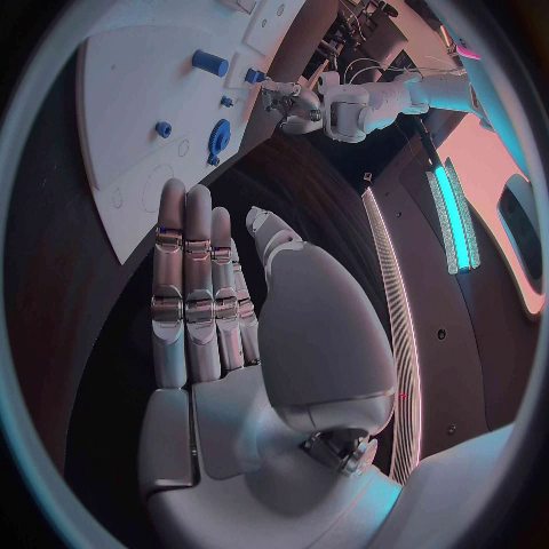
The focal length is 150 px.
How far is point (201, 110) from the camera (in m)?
0.16
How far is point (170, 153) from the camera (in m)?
0.16
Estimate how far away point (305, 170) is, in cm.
147.2
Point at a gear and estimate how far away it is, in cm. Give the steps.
Pixel: (219, 141)
Endpoints: (207, 163), (228, 121)
Size in pixels = √((228 − 207)² + (163 − 121)²) = 47 px
Actual size ≈ 8.0 cm
Distance from the camera = focal length × actual size ÷ size in pixels = 150 × 8.0 ÷ 47 = 25.5 cm
